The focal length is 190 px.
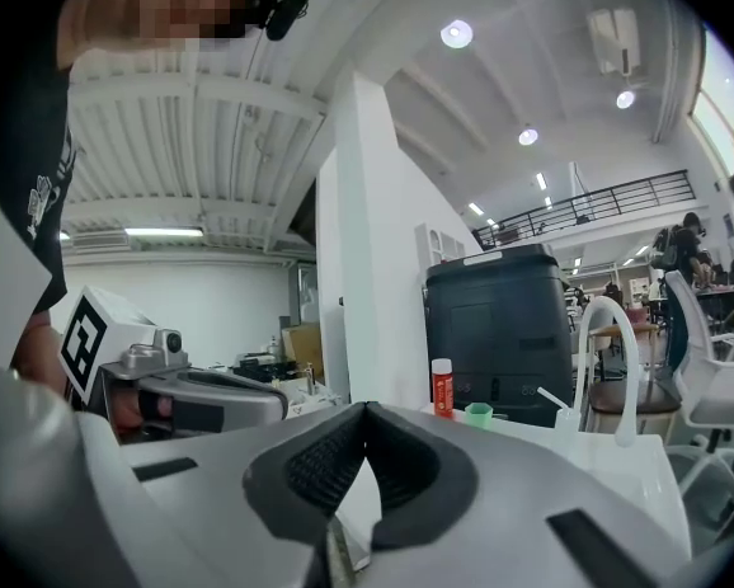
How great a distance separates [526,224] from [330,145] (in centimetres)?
576.2

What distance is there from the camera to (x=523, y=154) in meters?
3.724

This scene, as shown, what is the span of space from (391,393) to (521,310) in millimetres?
509

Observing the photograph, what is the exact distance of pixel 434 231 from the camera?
7.015ft

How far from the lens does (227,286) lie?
3283 millimetres

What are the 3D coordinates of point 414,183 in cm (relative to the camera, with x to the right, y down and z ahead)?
(64.6, -152.5, 241.4)

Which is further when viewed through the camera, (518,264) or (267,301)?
(267,301)

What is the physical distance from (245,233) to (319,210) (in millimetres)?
2132

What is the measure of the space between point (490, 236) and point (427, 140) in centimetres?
346.3

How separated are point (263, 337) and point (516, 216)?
721.9cm

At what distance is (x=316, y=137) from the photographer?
1.343 metres

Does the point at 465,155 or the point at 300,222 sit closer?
the point at 300,222

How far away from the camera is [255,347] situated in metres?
3.361

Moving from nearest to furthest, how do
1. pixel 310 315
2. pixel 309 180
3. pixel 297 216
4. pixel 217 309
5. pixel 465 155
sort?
pixel 309 180
pixel 310 315
pixel 297 216
pixel 217 309
pixel 465 155

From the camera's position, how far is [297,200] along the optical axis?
212.5cm

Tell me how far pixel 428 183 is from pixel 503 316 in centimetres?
286.3

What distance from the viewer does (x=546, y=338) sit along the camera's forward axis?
46.9 centimetres

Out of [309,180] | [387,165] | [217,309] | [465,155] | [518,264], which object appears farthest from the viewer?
[465,155]

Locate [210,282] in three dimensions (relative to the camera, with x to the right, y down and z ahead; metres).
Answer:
(-3.021, -0.257, 3.120)

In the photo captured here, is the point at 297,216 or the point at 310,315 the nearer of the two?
the point at 310,315

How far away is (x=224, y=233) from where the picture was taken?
277.4 cm

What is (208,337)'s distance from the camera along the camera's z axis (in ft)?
9.637

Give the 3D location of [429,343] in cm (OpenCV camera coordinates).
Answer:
(26.3, 20.6, 76.2)
